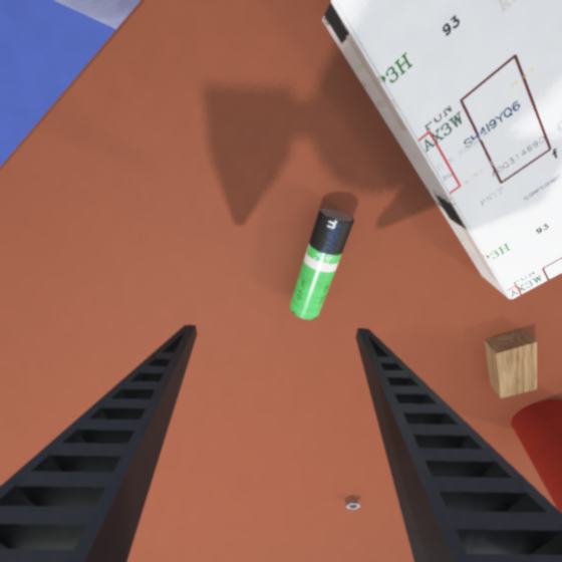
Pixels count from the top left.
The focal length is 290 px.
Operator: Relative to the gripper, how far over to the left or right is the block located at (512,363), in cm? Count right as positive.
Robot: 18
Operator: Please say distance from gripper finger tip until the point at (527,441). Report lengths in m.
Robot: 0.29
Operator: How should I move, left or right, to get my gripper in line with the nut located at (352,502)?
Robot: right
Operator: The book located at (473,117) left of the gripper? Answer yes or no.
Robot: No
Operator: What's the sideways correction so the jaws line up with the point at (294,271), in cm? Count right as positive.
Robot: 1
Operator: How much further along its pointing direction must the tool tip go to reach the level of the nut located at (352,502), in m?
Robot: 0.06
